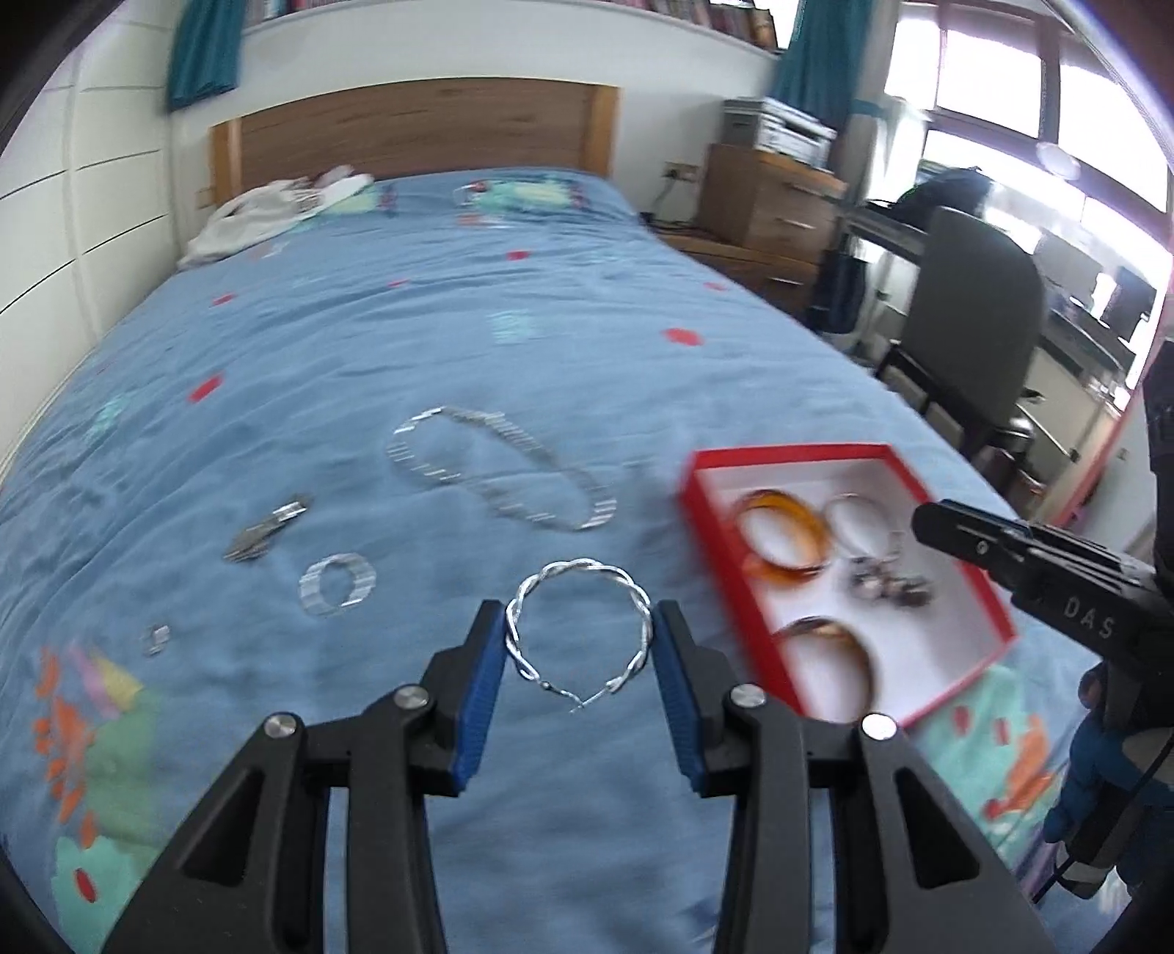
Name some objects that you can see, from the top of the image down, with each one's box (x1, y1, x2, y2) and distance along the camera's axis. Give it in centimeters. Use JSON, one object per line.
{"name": "wooden drawer cabinet", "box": [697, 144, 846, 263], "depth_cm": 136.5}
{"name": "wooden drawer cabinet", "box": [661, 232, 817, 319], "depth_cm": 162.6}
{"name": "red and white box", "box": [682, 443, 1016, 726], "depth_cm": 22.5}
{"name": "brown bangle", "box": [730, 489, 832, 586], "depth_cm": 29.7}
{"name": "silver hair clip", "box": [224, 495, 312, 562], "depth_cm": 23.1}
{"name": "small silver ring", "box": [299, 553, 376, 615], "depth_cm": 23.2}
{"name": "silver earring", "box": [849, 557, 887, 602], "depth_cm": 26.0}
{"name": "silver earring", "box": [889, 575, 935, 608], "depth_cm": 25.2}
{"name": "brown bangle", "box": [773, 616, 876, 721], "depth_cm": 23.6}

